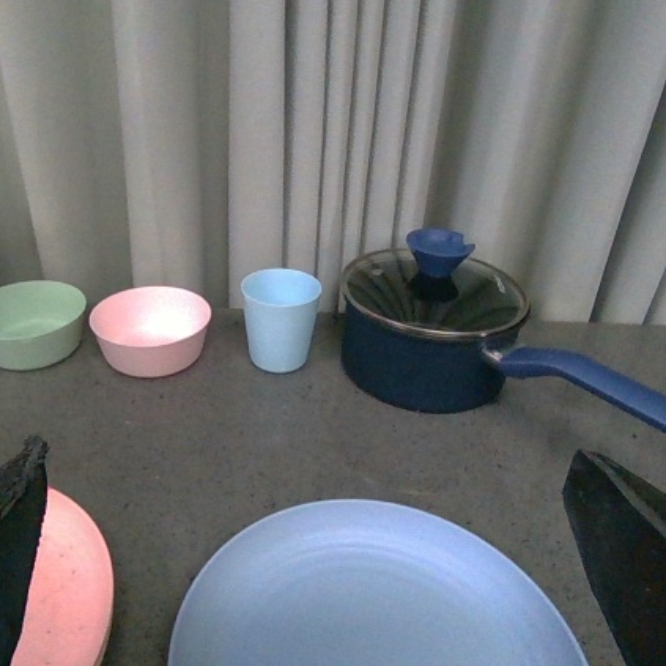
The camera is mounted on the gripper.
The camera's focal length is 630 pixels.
Where does the pink plate at (57, 584) sit laterally compared with the fingertips? -> About 125 mm to the left.
How far do I need to slide sideways to line up with the long handle at (619, 391)? -> Should be 248 mm to the right.
What is the projected distance from the fingertips to the long handle at (619, 391) along the approach direction? -> Close to 277 mm.
Along the approach direction, how far must the gripper still advance to reach the pink plate at (57, 584)? -> The pink plate at (57, 584) is 173 mm ahead.
